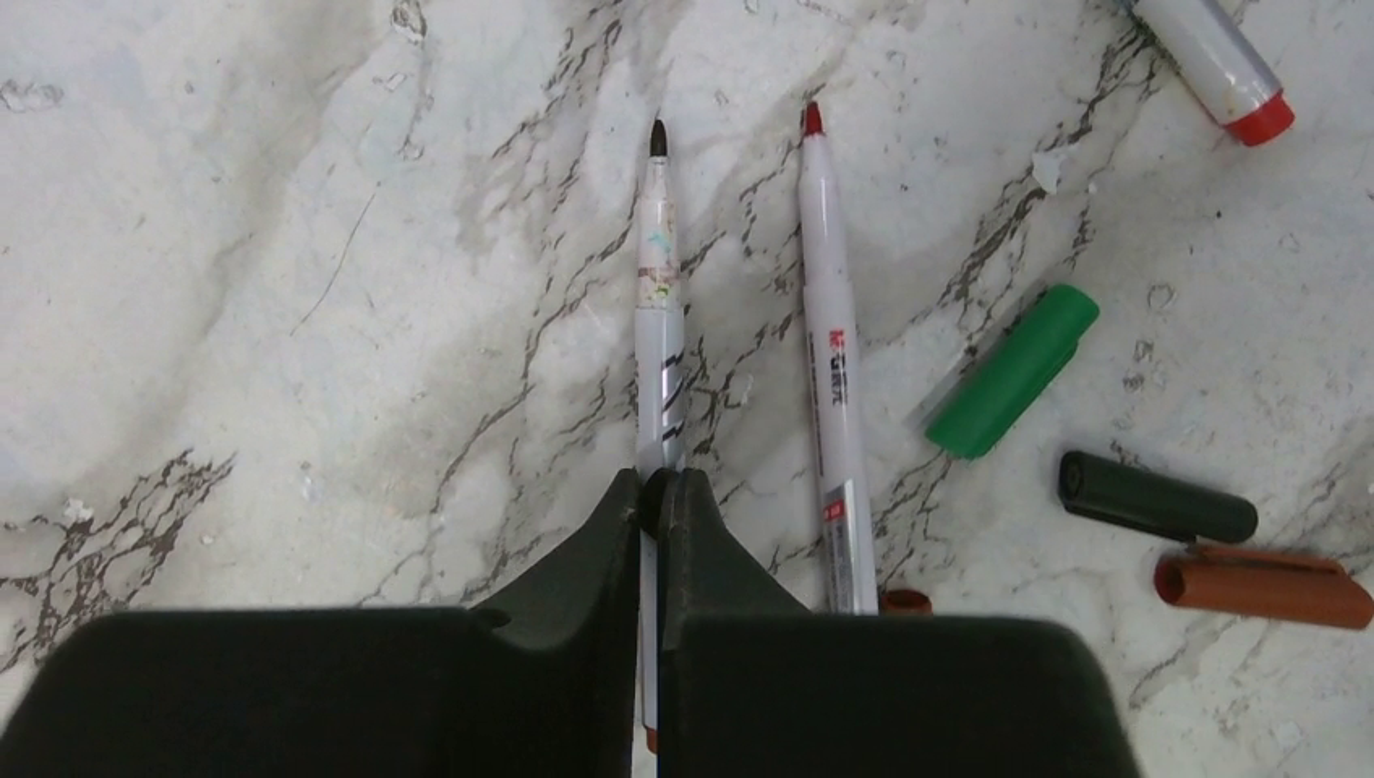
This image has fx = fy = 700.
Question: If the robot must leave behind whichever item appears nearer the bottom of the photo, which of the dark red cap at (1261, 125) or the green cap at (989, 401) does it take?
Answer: the dark red cap

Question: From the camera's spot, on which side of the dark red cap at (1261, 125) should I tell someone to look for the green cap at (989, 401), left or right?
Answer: left

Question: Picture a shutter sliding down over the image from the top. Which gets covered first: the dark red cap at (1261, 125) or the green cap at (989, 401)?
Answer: the dark red cap

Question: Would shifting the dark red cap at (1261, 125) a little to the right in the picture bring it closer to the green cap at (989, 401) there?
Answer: no

